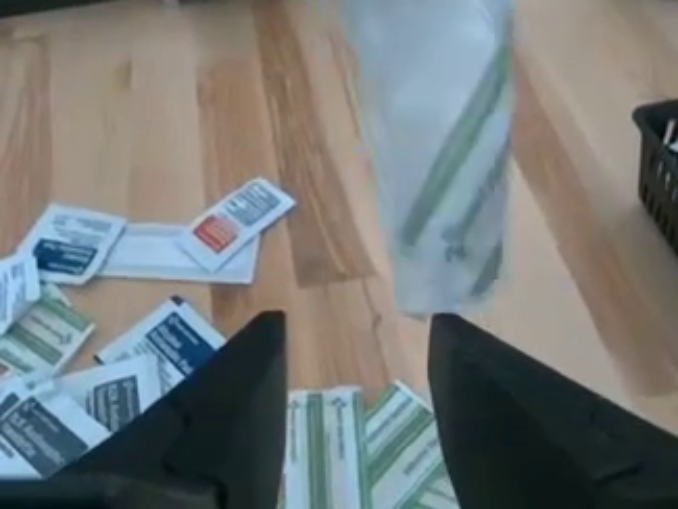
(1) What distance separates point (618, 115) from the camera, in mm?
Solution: Roughly 401 mm from the viewpoint.
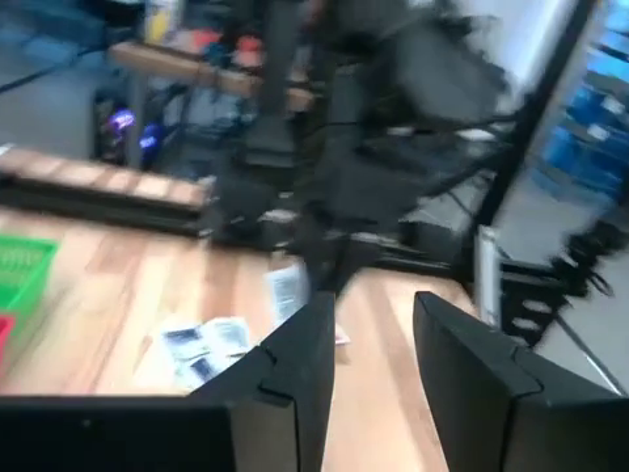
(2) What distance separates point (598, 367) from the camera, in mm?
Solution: Roughly 2015 mm from the viewpoint.
